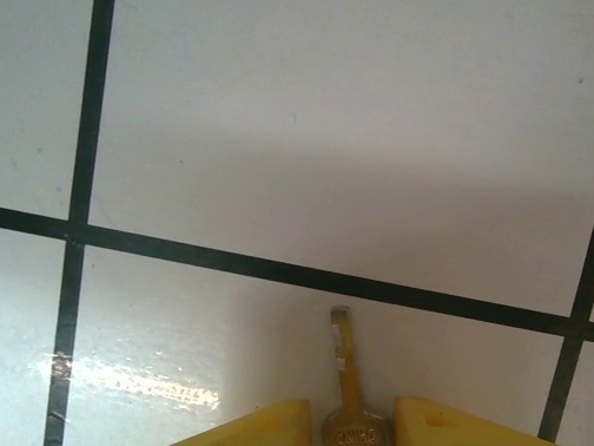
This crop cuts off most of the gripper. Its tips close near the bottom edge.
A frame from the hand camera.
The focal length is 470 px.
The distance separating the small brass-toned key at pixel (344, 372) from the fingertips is 1 cm.
